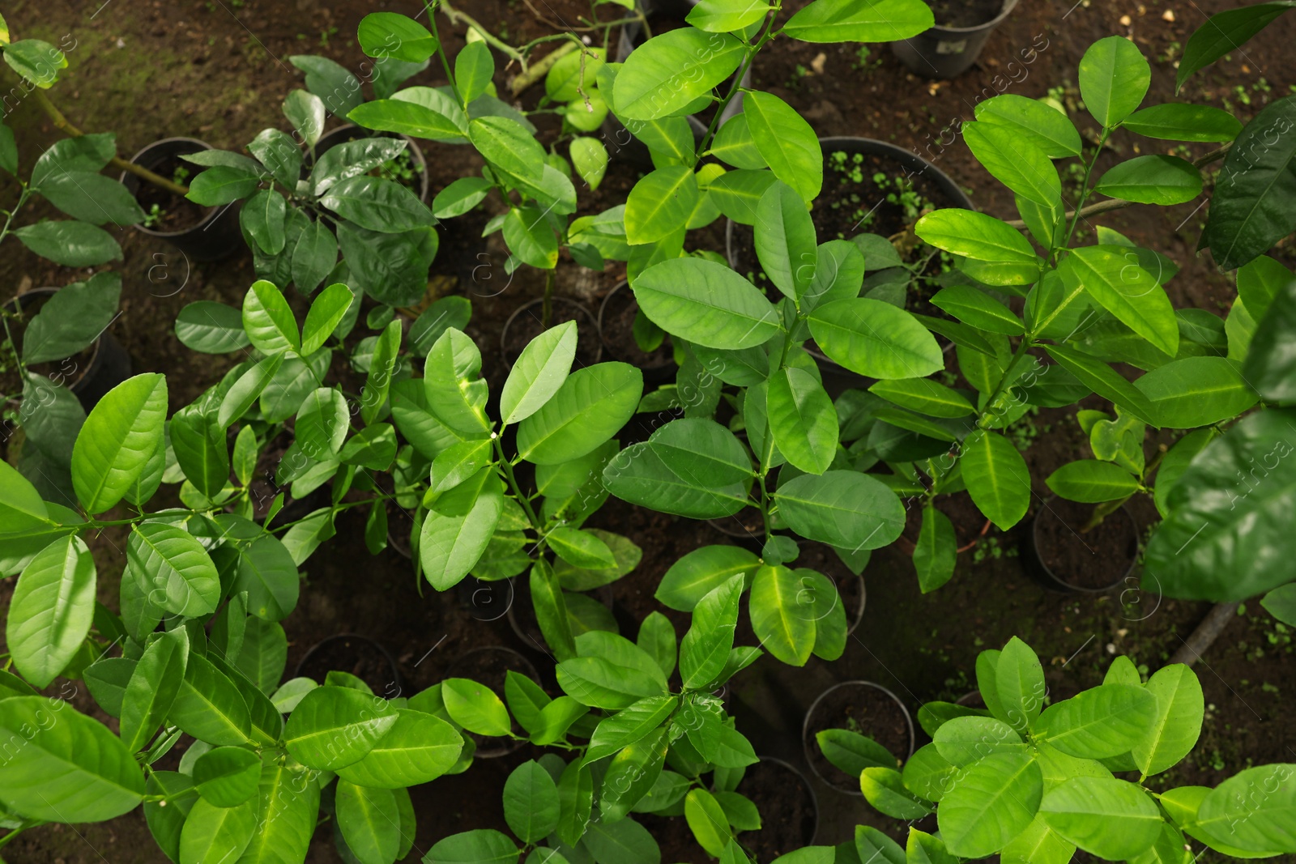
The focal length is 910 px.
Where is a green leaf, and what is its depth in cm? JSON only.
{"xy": [684, 470], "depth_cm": 57.9}
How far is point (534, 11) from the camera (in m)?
1.30
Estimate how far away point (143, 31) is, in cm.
127.9
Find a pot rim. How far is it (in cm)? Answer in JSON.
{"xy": [816, 705], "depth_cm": 98.0}
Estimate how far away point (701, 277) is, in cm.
53.2
